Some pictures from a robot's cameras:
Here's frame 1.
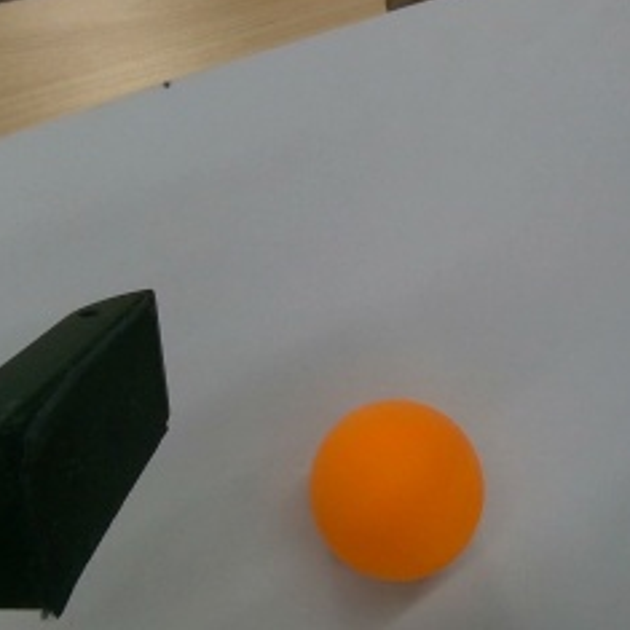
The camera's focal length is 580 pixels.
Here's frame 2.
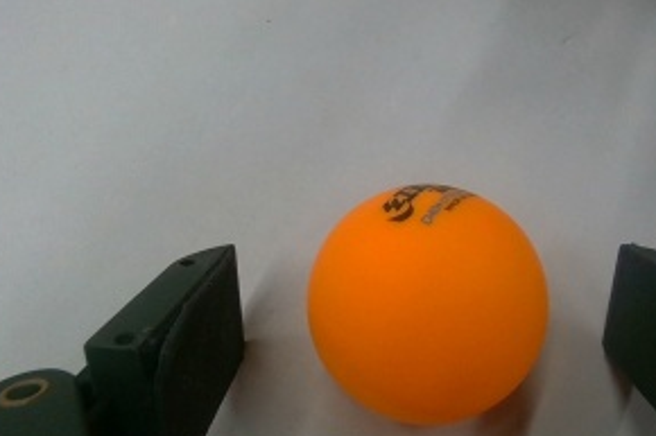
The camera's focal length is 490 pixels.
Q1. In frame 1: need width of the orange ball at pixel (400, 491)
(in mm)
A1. ~39 mm

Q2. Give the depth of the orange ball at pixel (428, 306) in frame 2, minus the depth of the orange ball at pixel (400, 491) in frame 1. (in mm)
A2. -56 mm

